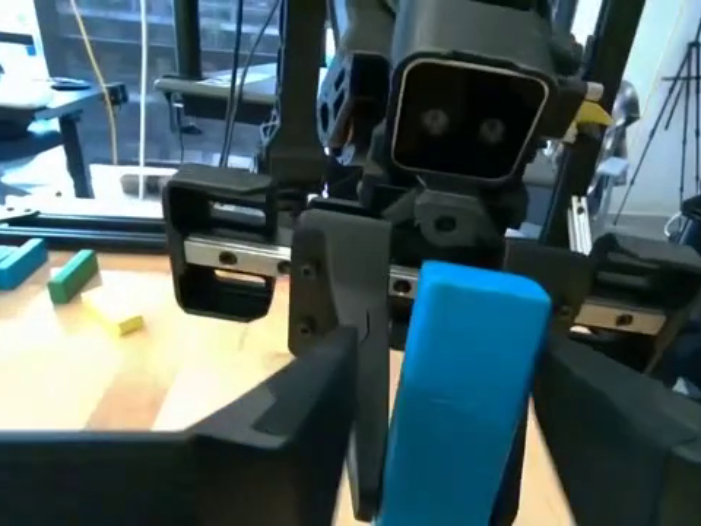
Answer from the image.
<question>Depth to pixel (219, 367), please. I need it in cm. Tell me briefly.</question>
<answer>About 41.4 centimeters from the camera.</answer>
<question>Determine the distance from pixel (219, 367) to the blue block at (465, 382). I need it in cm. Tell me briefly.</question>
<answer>Close to 35.9 centimeters.</answer>
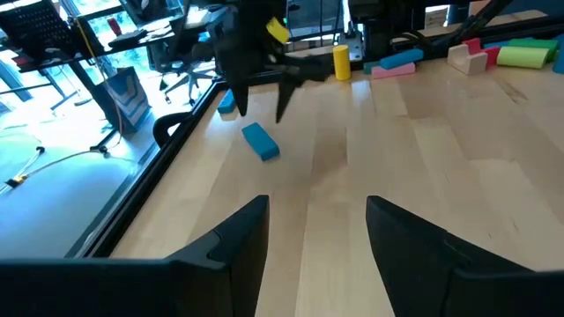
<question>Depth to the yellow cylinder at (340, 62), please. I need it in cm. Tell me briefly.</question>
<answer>About 54.1 centimeters from the camera.</answer>
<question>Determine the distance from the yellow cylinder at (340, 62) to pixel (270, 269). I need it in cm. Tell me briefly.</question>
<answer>Close to 41.3 centimeters.</answer>
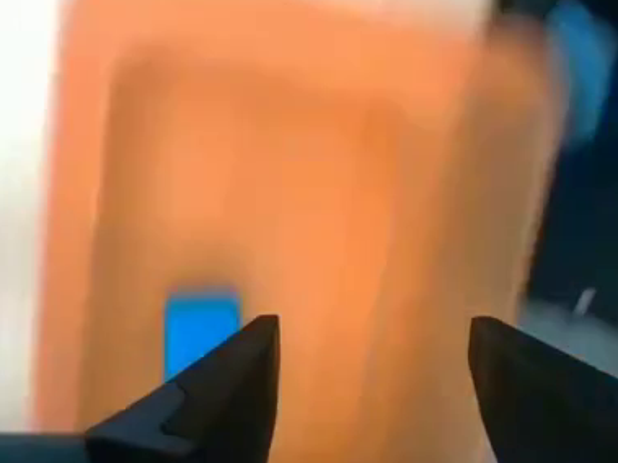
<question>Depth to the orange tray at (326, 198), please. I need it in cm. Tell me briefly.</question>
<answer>About 19.2 centimeters from the camera.</answer>
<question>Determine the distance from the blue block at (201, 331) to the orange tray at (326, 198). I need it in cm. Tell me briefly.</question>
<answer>Close to 6.7 centimeters.</answer>
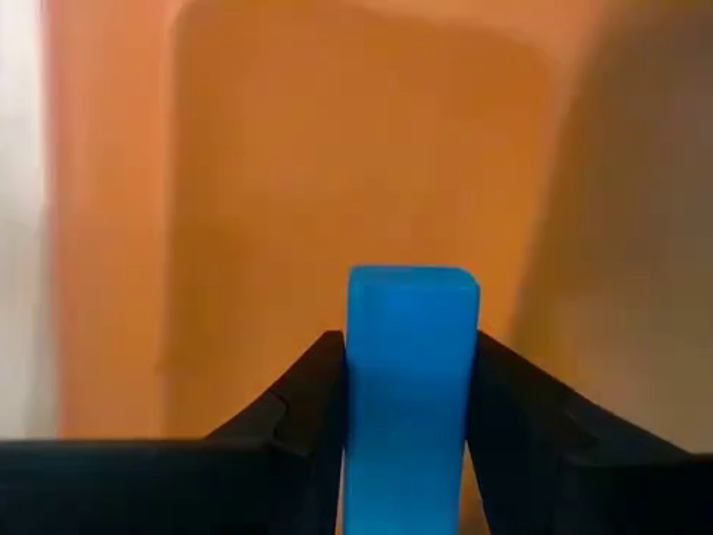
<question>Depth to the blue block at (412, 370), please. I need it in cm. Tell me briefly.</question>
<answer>About 8.5 centimeters from the camera.</answer>
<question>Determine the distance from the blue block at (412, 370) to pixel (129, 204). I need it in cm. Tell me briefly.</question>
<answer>Close to 7.5 centimeters.</answer>
